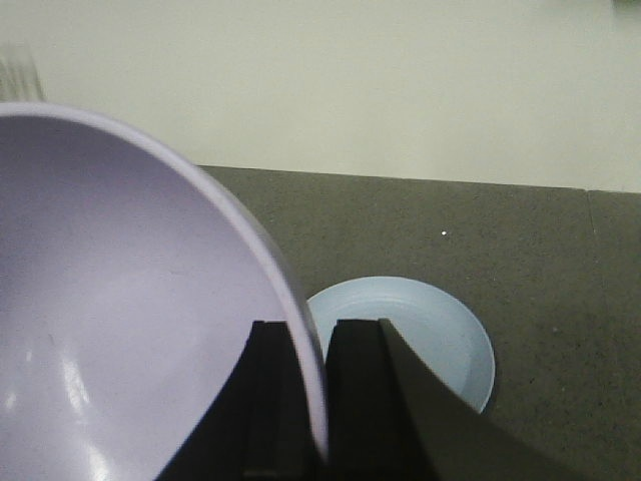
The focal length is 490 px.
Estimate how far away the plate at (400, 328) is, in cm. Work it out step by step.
Physical size ≈ 20.6 cm
Opposite edges: (313, 297), (493, 362)
Apparent size = √((493 − 313)² + (362 − 297)²) = 191 px
Depth = focal length × physical size / apparent size = 490 × 20.6 / 191 = 52.8 cm
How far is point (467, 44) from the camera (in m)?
0.69
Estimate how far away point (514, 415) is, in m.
0.46
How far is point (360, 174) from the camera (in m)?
0.86
